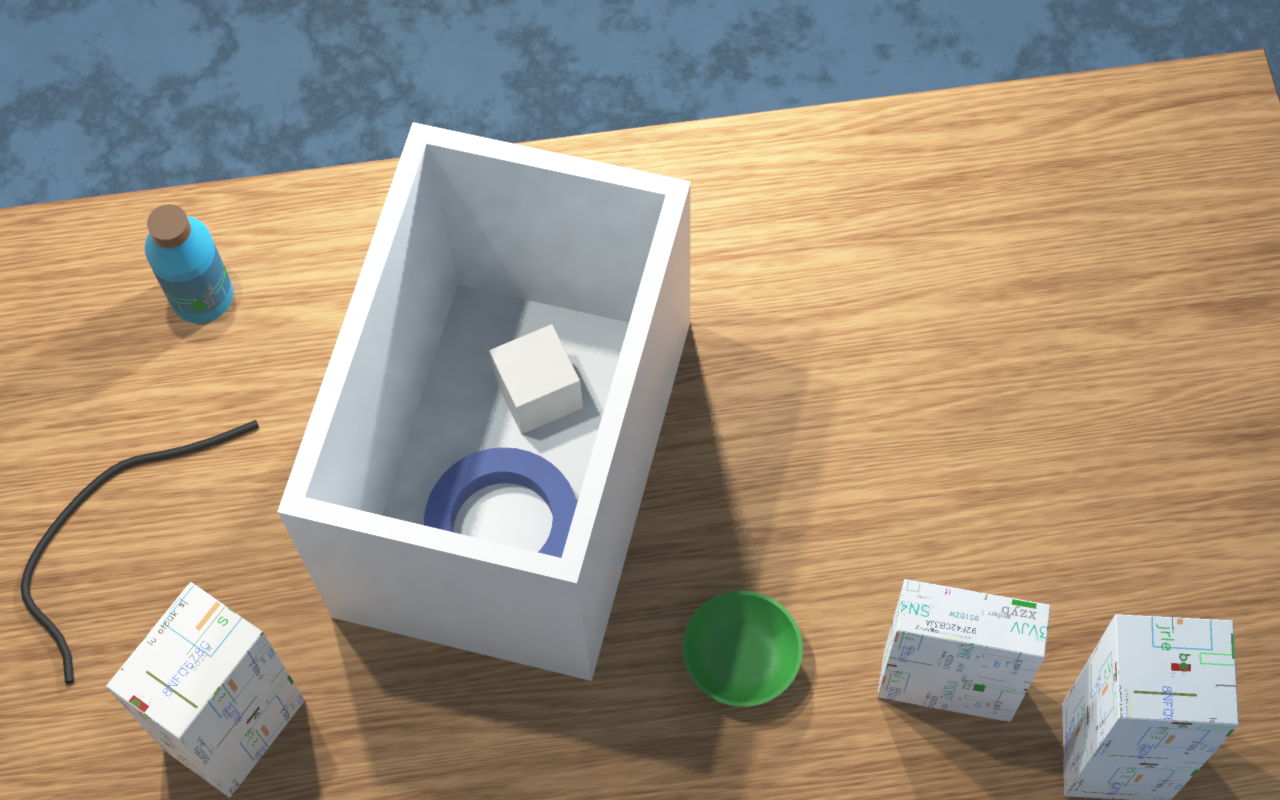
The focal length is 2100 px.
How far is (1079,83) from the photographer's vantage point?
1.727 meters

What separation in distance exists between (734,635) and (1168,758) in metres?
0.327

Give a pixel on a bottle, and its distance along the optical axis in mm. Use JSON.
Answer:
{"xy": [187, 265], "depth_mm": 1577}

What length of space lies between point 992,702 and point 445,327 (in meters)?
0.512

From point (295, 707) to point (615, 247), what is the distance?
40.7 cm

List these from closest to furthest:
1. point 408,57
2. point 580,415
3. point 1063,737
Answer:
1. point 1063,737
2. point 580,415
3. point 408,57

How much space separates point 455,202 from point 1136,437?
1.789 feet

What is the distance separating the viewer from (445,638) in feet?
5.012

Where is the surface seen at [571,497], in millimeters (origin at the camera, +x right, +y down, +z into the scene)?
(-51, 72, 1560)

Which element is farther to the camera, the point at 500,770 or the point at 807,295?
the point at 807,295

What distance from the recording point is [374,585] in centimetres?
145.0

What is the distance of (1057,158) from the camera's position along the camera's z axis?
66.90 inches

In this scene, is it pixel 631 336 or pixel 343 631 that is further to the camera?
pixel 343 631

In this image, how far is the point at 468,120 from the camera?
2.636 m

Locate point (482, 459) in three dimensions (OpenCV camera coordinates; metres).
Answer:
(-0.118, 0.045, 1.574)

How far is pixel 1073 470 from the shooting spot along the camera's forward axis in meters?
1.589

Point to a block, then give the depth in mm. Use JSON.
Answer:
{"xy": [536, 379], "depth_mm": 1569}

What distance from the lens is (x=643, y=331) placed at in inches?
55.13

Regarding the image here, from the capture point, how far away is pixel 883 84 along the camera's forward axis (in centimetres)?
264.4
